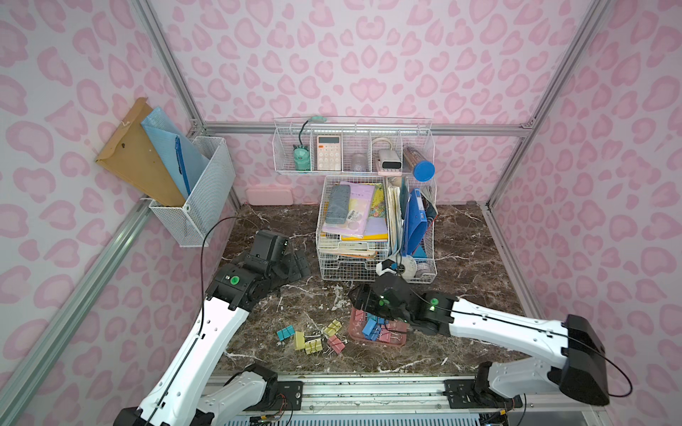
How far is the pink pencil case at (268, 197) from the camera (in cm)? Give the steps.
True size ≈ 21.6 cm
Opposite edges: (245, 197), (292, 197)
Size in the image = 292 − 245 = 47 px
Focal length ≈ 270 px
Distance from the camera = focal length × true size / size in the image = 270 × 21.6 / 47 = 124.1 cm
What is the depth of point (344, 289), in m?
0.96
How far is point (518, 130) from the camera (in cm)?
97.0
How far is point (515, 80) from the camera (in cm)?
86.2
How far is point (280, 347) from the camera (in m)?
0.84
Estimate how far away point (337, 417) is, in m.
0.72
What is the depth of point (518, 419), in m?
0.70
